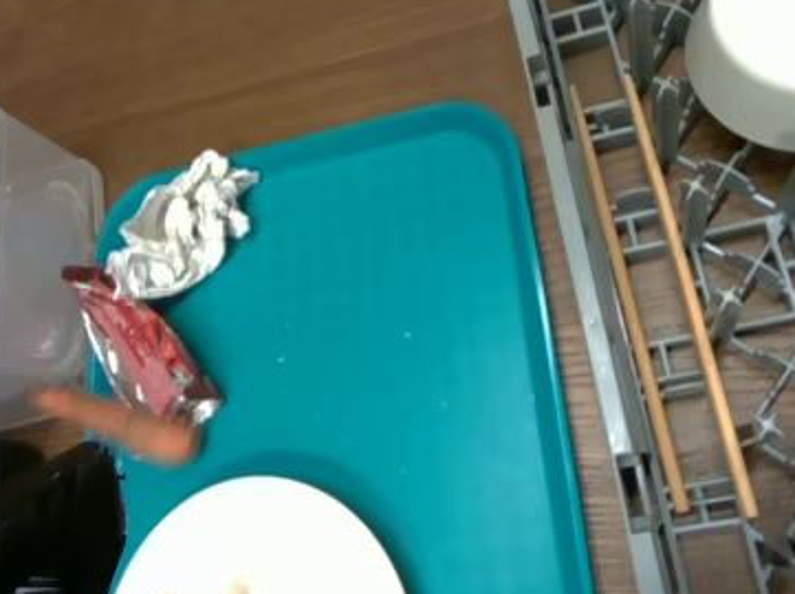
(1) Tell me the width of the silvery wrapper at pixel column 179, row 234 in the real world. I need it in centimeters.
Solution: About 6.7 cm, judging by the image.
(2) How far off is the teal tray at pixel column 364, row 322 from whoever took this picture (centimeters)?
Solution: It's 43.9 cm away.
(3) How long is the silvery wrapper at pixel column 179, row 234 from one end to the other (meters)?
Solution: I'd put the silvery wrapper at pixel column 179, row 234 at 0.105 m.
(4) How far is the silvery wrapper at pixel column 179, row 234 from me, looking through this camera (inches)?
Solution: Roughly 18.1 in.
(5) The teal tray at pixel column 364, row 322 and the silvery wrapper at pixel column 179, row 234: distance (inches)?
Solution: approx 5.3 in
